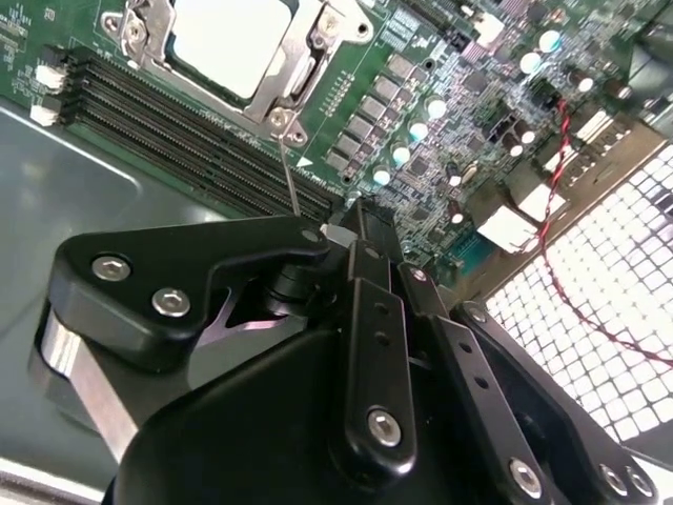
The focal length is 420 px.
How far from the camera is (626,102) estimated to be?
0.576 feet

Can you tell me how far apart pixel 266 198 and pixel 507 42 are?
0.134 meters

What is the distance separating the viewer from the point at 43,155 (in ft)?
0.645

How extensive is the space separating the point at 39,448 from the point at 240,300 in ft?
0.243

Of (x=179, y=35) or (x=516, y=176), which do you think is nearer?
(x=179, y=35)

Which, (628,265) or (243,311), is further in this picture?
(628,265)

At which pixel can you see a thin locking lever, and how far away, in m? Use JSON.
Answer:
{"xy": [289, 174], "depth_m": 0.213}

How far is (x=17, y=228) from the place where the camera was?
6.43 inches

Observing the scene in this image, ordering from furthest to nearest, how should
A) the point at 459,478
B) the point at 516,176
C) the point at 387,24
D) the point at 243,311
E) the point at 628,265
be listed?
the point at 516,176, the point at 387,24, the point at 628,265, the point at 243,311, the point at 459,478

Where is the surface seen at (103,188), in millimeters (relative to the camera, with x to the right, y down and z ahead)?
(-114, -30, 203)

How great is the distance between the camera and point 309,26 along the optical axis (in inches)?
6.59

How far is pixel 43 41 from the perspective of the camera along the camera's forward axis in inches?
7.37

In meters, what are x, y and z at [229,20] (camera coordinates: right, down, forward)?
(-0.043, -0.093, 0.168)

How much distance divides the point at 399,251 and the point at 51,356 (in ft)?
0.323

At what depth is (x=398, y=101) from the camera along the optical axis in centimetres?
18.8

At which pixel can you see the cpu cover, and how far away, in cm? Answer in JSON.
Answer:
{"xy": [303, 63], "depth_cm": 17.6}

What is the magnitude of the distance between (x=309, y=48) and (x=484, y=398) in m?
0.152

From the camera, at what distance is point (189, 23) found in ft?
0.559

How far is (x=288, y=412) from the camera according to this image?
67 mm
